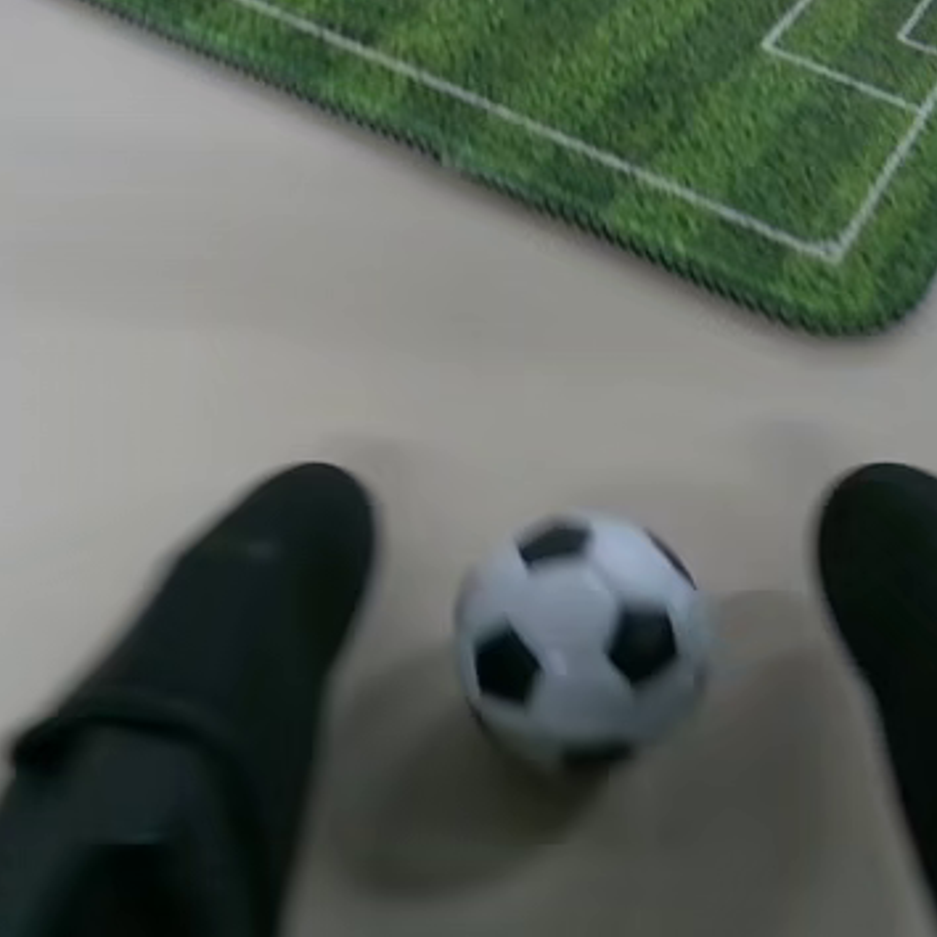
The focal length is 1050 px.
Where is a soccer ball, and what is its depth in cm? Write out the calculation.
Pixel: (580, 639)
Endpoints: (460, 657), (706, 620)
Size in pixels = √((706 − 460)² + (657 − 620)²) = 249 px
Physical size ≈ 2.4 cm
Depth = focal length × physical size ÷ size in pixels = 1050 × 2.4 ÷ 249 = 10.1 cm
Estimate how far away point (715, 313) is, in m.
0.138
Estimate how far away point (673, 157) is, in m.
0.157
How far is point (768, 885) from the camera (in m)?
0.086
